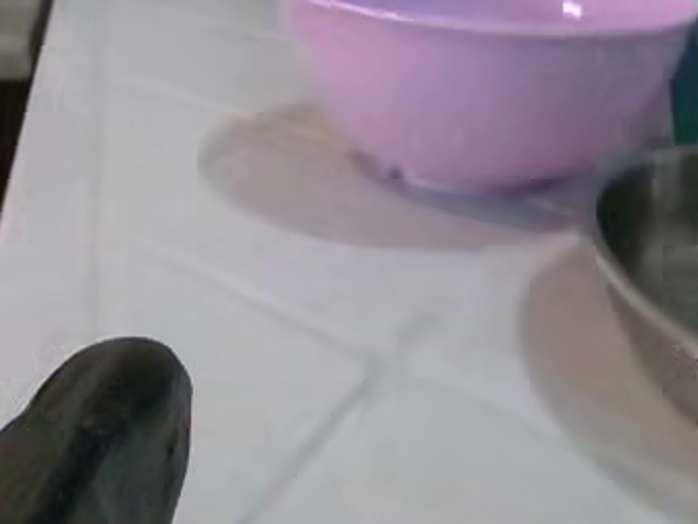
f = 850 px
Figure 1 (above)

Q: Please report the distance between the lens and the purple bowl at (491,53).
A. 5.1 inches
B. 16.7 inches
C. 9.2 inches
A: C
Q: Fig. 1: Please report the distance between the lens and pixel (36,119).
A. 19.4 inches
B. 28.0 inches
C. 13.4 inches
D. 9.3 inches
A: C
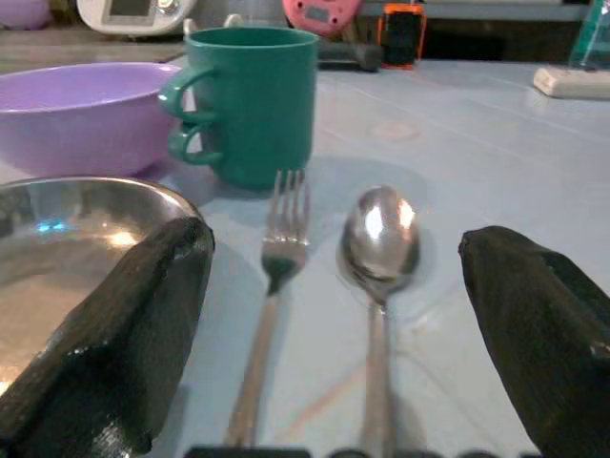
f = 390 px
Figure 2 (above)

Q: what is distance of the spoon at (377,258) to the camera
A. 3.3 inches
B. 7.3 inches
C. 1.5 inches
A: B
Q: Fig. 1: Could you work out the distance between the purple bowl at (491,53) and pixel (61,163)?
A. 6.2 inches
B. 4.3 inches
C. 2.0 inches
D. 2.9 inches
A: A
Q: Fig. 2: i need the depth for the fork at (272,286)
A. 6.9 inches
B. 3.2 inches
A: A
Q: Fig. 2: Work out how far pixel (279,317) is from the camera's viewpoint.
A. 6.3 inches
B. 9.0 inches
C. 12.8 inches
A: A
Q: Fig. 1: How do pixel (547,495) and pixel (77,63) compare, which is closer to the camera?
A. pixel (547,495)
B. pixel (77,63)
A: A
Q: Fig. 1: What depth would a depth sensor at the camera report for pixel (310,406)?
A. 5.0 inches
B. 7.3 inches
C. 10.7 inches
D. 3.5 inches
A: B
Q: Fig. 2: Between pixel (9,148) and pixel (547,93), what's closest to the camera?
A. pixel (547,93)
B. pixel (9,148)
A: B
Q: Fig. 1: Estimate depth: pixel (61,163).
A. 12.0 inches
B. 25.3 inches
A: A
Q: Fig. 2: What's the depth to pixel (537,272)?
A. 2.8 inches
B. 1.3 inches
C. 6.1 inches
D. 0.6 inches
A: A
